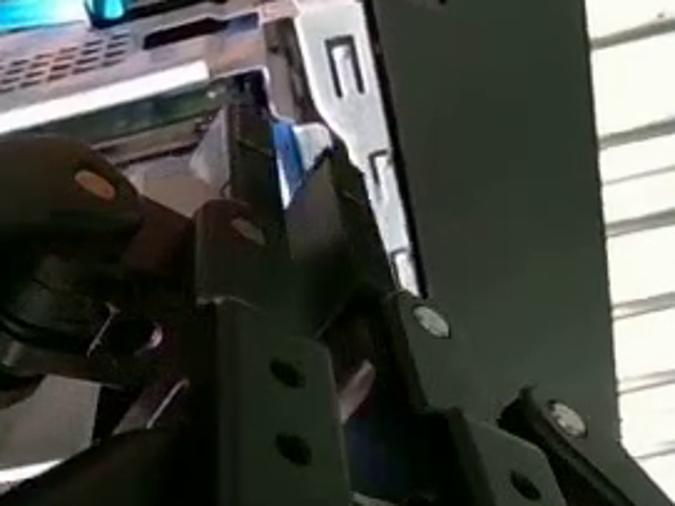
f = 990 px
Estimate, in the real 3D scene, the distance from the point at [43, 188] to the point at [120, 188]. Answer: I get 1.2 cm.
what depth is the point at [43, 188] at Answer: Its depth is about 10.5 cm.
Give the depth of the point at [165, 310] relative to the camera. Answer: The depth is 11.4 cm.
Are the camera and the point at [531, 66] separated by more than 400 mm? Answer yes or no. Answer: no
